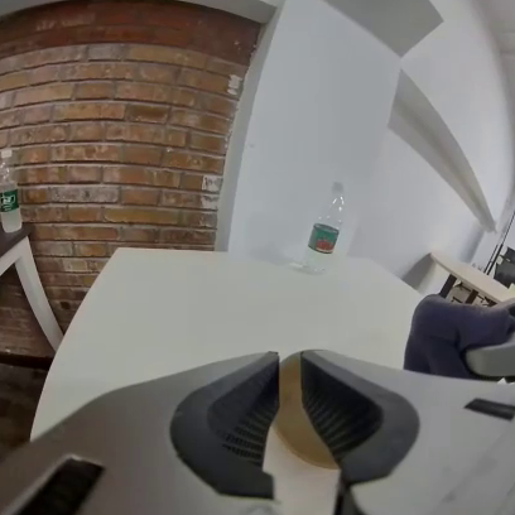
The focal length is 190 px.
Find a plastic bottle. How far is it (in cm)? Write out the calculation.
Position in the image: (325, 232)
Endpoints: (313, 272), (339, 183)
Size in the image = √((339 - 313)² + (272 - 183)²) = 93 px
True size ≈ 21.3 cm
Depth = focal length · true size / size in the image = 190 · 21.3 / 93 = 43.5 cm
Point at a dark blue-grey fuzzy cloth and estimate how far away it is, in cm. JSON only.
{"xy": [432, 340], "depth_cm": 12.2}
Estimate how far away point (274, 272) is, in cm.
42.9
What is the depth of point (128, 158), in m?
0.40
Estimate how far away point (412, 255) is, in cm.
132.7
